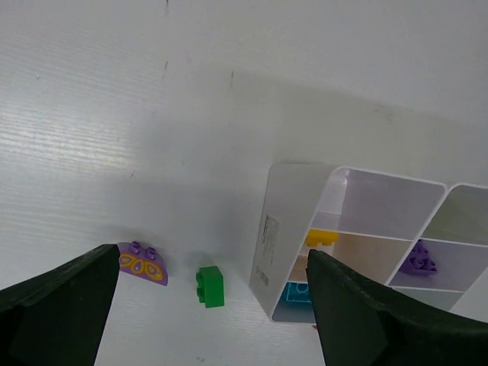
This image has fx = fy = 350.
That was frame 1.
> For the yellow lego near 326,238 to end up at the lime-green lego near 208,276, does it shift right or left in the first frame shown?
left
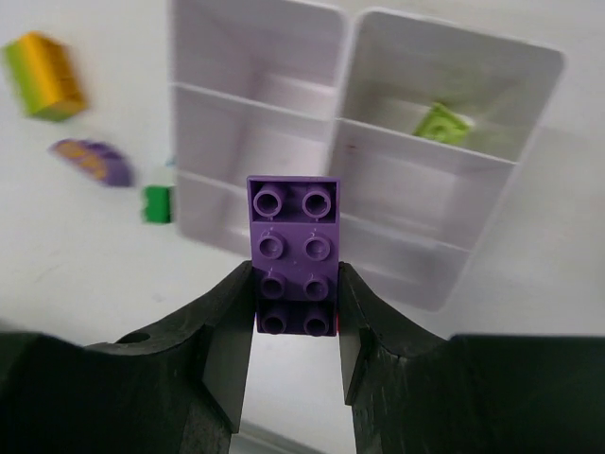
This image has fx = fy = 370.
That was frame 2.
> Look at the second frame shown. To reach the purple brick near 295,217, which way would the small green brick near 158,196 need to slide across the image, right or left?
right
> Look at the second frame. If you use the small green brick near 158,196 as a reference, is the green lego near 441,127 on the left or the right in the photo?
right
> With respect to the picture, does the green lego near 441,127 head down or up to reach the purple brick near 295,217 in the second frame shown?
down
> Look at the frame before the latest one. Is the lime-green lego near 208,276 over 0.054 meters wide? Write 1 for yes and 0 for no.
0
